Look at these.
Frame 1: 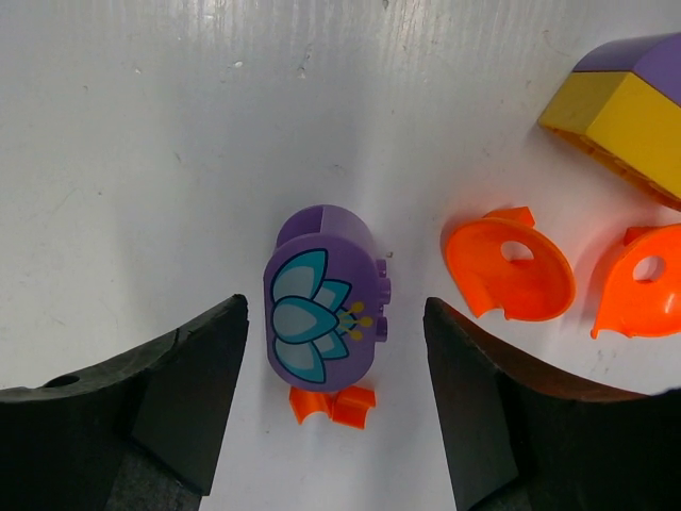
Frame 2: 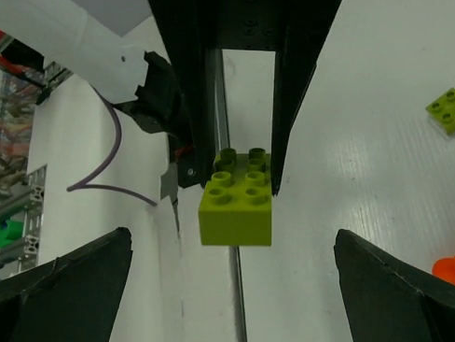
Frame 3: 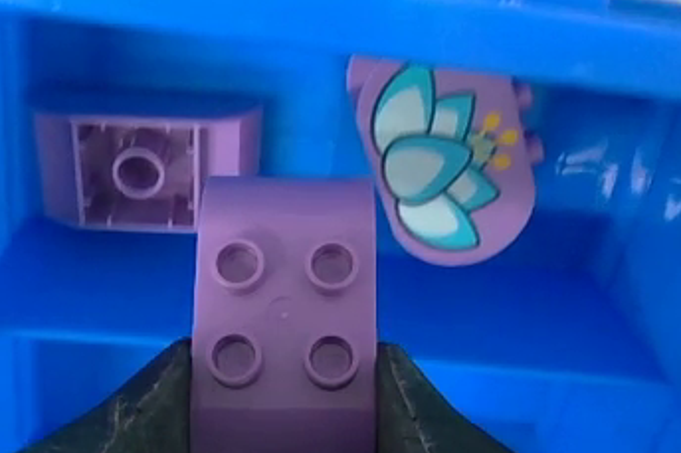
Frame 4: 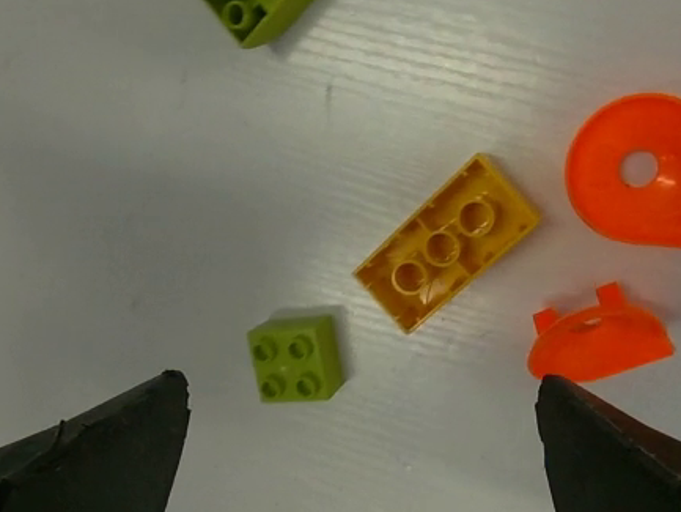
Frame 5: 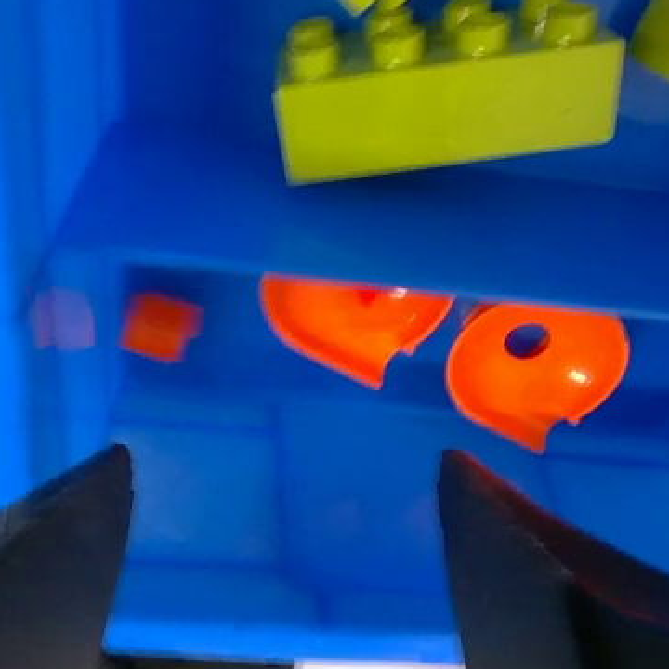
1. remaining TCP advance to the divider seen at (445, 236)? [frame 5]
about 3.5 cm
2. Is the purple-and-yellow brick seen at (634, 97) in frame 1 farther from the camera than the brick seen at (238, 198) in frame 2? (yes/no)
no
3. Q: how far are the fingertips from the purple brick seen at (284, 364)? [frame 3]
about 1.5 cm
